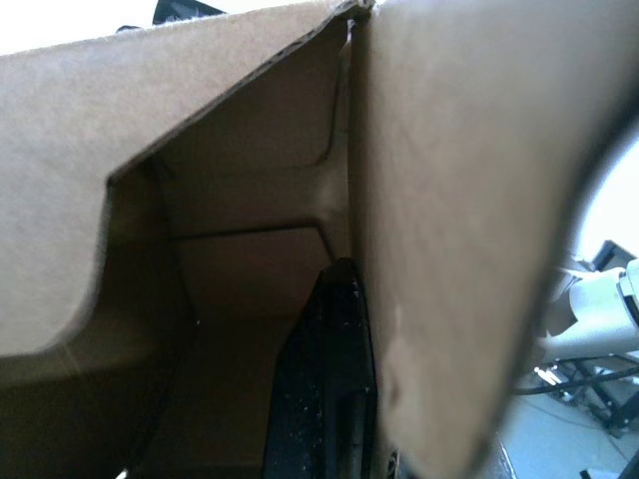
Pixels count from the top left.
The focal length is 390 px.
**How far away from the viewer does the spot at pixel (x=446, y=37) sit?
a. 0.013 m
b. 0.054 m
c. 0.026 m
d. 0.112 m**
b

**Checking: how far is the spot at pixel (x=506, y=24) from my camera right now?
a. 0.102 m
b. 0.054 m**
b

**please estimate depth for the spot at pixel (x=502, y=214)
a. 0.023 m
b. 0.043 m
c. 0.081 m
d. 0.150 m**
b

**i need the depth for the spot at pixel (x=620, y=76)
a. 0.052 m
b. 0.106 m**
a

**How far is the spot at pixel (x=410, y=326) located from the spot at pixel (x=506, y=24)?
a. 0.046 m
b. 0.067 m**
a

**Tell me how far into the scene the spot at pixel (x=179, y=90) sits, measured from the camera.
a. 0.049 m
b. 0.025 m**
a

